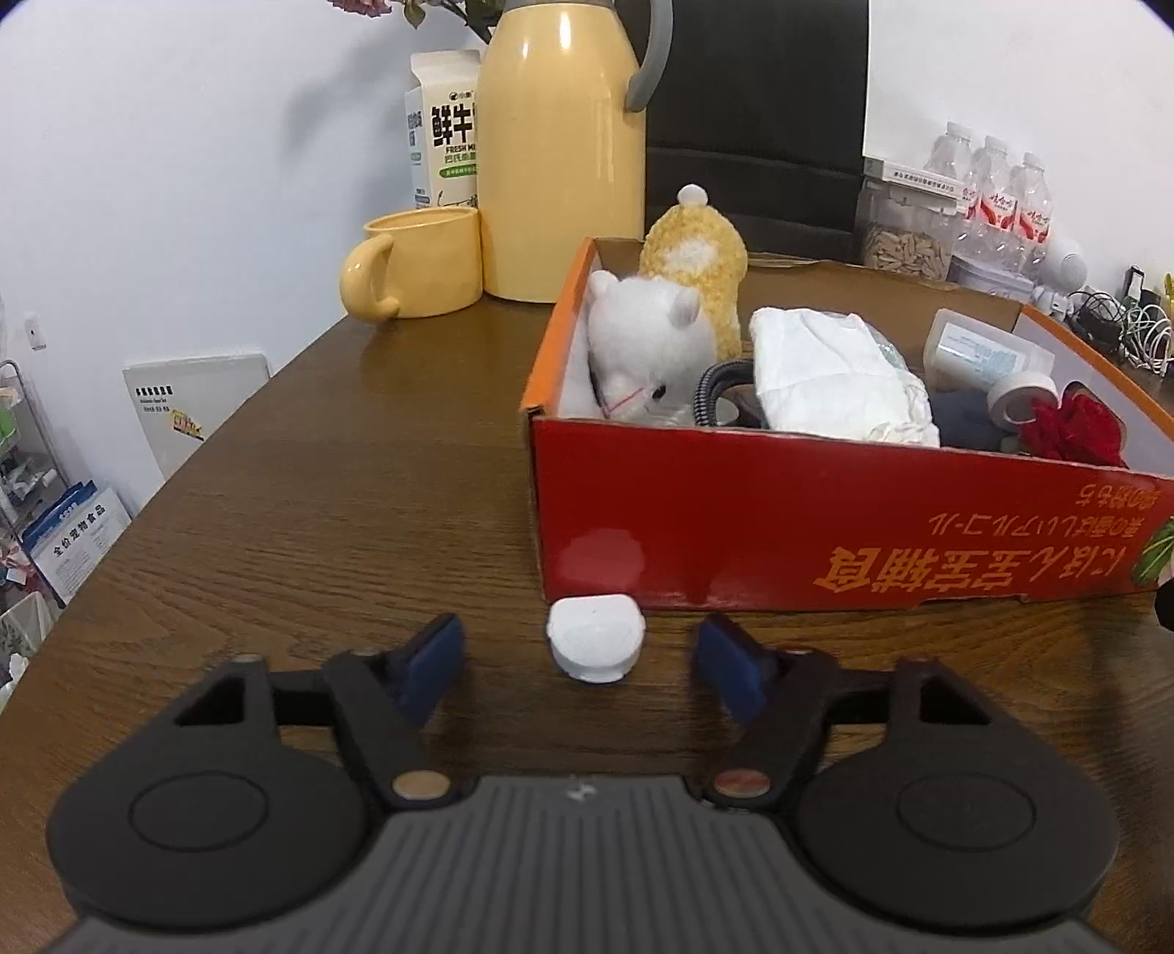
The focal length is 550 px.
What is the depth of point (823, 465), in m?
0.130
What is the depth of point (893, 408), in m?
0.194
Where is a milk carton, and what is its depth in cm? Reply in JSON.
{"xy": [444, 125], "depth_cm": 40.0}
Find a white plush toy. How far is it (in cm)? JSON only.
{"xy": [647, 346], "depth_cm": 20.4}
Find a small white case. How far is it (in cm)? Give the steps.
Location: (597, 637)
Endpoints: (549, 643), (643, 636)
Apparent size = √((643 - 549)² + (643 - 636)²) = 94 px
True size ≈ 2.7 cm
Distance = focal length · true size / apparent size = 550 · 2.7 / 94 = 15.8 cm
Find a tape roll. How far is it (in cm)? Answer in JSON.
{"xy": [1023, 392], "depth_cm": 19.2}
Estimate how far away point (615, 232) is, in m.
0.396
